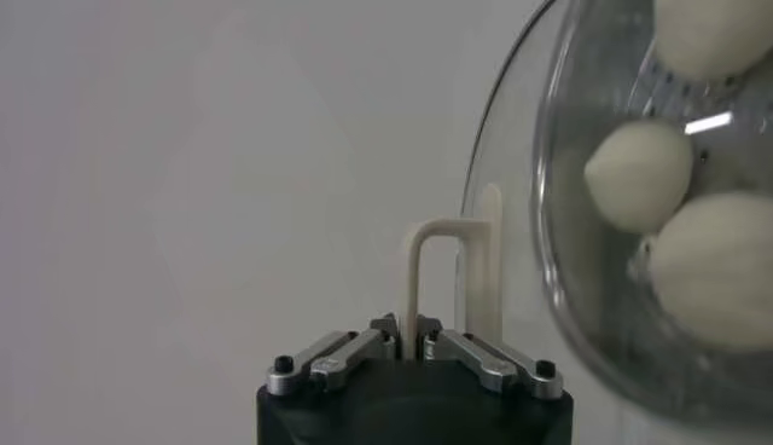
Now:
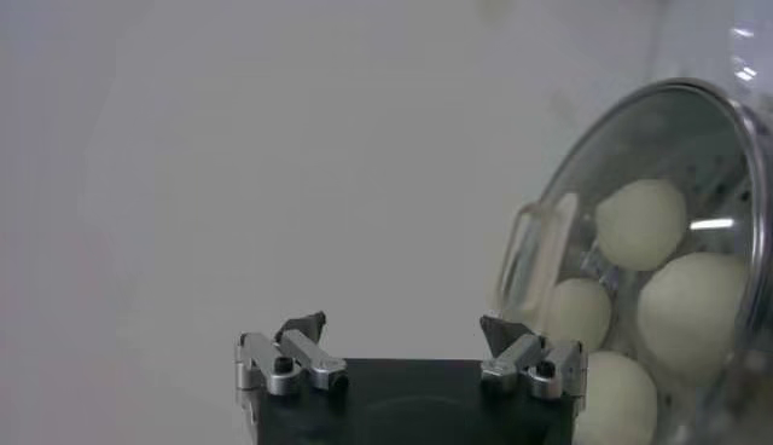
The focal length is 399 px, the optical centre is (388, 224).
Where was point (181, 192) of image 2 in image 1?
[97, 202]
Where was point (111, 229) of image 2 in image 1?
[24, 271]
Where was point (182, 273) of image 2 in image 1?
[132, 296]
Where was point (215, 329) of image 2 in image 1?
[193, 348]
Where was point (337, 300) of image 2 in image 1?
[325, 270]
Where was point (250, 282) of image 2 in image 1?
[216, 281]
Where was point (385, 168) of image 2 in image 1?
[334, 99]
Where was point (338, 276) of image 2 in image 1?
[318, 242]
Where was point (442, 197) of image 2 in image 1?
[412, 113]
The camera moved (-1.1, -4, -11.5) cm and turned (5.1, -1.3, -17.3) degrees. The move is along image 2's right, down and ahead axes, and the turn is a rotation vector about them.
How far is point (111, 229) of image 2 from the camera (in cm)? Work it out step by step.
Same point in image 1: (24, 271)
Lens distortion: small
Corrected for the turn = (24, 271) rotated by (-5.1, 1.3, 17.3) degrees = (37, 198)
Parallax in x = 37 − 111 = -74 px
Pixels from centre = 37 − 388 = -351 px
Depth = (focal length × move right − pixels from centre × move ahead) / parallax = (399 × (-1.1) − (-351) × (-11.5)) / (-74) = (-438.9 − 4036.5) / (-74) = -4475.4 / (-74) = 60.5 cm
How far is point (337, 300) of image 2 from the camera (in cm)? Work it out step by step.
Same point in image 1: (325, 270)
Lens distortion: small
Corrected for the turn = (325, 270) rotated by (-5.1, 1.3, 17.3) degrees = (317, 286)
Parallax in x = 317 − 337 = -20 px
Pixels from centre = 317 − 388 = -71 px
Depth = (focal length × move right − pixels from centre × move ahead) / parallax = (399 × (-1.1) − (-71) × (-11.5)) / (-20) = (-438.9 − 816.5) / (-20) = -1255.4 / (-20) = 62.8 cm
